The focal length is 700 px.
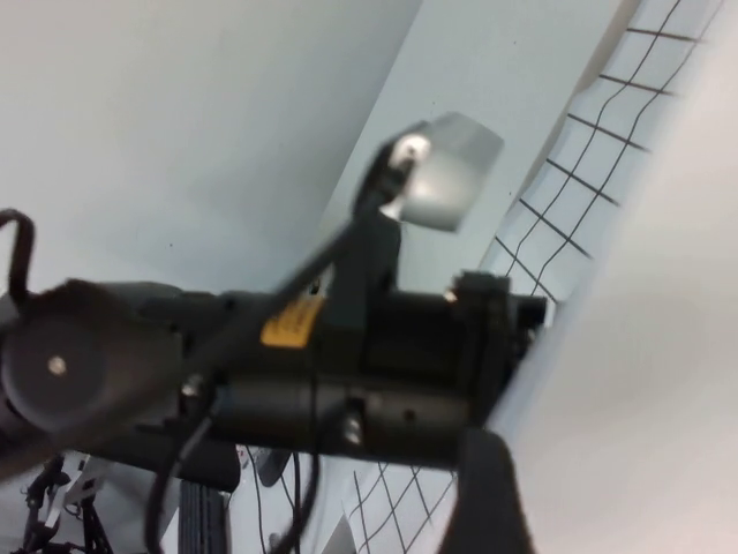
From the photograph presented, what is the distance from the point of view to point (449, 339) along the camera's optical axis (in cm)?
24.2

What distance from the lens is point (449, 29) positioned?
2.980ft

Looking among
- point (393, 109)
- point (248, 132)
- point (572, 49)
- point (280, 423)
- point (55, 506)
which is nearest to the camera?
point (280, 423)

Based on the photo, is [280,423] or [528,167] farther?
[528,167]

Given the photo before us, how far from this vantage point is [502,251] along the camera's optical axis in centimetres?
60.0

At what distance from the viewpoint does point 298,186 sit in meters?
1.354

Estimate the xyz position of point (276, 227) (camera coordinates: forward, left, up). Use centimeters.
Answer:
(138.9, 18.1, 12.7)

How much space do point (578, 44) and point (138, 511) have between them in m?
2.478

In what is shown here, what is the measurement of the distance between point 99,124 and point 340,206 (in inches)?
19.19

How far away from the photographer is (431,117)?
0.862 m

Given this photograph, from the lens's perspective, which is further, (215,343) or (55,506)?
(55,506)

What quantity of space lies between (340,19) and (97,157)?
1.642 feet

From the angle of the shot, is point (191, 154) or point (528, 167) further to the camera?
point (191, 154)

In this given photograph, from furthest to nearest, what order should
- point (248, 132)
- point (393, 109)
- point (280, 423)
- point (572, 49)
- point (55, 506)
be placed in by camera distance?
point (55, 506)
point (248, 132)
point (393, 109)
point (572, 49)
point (280, 423)

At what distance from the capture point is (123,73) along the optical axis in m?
1.208

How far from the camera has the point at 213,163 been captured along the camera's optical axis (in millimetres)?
1312

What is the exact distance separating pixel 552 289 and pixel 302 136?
88.5 centimetres

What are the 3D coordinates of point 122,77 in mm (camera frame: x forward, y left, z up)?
(1212, 420, 368)

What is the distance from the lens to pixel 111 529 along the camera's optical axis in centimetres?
262.7

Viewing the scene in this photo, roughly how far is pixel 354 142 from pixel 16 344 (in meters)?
1.118

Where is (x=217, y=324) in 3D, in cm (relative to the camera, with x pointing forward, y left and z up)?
(26.1, 5.6, -1.2)

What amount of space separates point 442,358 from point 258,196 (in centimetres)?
115.4

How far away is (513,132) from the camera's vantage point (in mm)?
654
